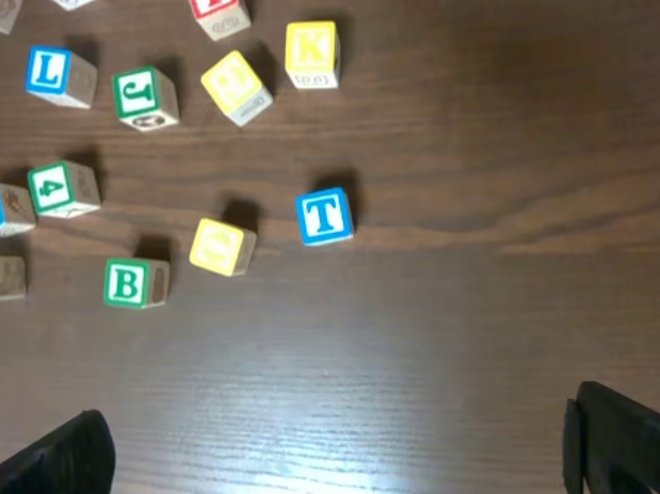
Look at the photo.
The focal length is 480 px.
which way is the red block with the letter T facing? The block with the clear T on it is blue, not red, and its T faces up toward the camera.
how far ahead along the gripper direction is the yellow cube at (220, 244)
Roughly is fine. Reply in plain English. Ignoring sideways offset, the yellow cube at (220, 244) is ahead of the fingertips along the approach axis by 20 cm.
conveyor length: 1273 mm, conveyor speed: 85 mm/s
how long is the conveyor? The conveyor is 1273 mm long.
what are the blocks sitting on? They're on a dark brown wood-grain surface.
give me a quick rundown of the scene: Small letter and number blocks with blue, green, yellow and red faces are scattered over the left and upper part of a dark wood surface. The right side is mostly clear. Two black gripper fingers show at the bottom corners.
